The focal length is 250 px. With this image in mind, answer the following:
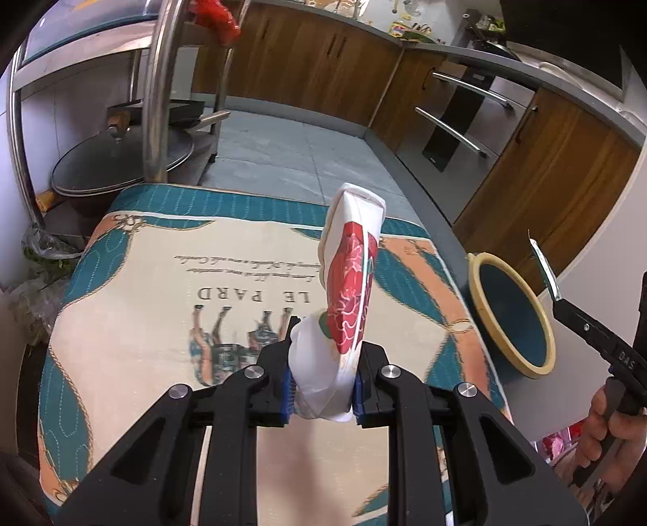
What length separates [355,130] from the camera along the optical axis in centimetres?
151.0

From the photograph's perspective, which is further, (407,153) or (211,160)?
(407,153)

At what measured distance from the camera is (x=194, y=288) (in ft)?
0.706

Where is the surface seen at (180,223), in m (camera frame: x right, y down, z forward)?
(-0.165, -0.050, 0.258)

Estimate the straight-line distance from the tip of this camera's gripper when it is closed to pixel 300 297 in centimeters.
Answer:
12.3

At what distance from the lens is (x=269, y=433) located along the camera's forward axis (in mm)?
151

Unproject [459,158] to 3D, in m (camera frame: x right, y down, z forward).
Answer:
(0.521, -0.401, 0.760)

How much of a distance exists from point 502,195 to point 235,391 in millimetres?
826

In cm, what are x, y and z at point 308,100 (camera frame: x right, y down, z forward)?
(-7.3, -103.8, 131.5)

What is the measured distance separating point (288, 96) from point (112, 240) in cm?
148.1

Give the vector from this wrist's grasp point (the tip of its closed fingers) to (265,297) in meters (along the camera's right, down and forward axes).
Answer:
(-0.053, -0.004, 0.107)

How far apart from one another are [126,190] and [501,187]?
2.963ft

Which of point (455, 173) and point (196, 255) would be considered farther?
point (455, 173)

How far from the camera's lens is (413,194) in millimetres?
1044

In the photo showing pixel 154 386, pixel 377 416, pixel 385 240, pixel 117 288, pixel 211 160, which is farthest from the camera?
pixel 211 160

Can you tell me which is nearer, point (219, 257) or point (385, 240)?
point (219, 257)

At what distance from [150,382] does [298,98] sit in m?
1.617

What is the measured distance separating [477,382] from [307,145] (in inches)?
47.91

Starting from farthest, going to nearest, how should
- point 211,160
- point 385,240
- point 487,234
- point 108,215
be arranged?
point 211,160, point 487,234, point 385,240, point 108,215

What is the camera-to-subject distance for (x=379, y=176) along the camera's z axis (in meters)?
1.176

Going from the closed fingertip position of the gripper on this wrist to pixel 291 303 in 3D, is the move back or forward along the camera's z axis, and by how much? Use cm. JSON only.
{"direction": "forward", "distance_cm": 11.3}

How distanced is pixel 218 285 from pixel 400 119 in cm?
134.6

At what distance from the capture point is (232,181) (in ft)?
2.479

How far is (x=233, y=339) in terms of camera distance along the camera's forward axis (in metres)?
0.196

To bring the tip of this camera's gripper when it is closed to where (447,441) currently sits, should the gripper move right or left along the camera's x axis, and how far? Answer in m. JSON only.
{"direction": "right", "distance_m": 0.039}

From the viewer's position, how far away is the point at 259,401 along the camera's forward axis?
0.213 ft

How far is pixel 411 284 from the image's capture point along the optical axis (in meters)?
0.317
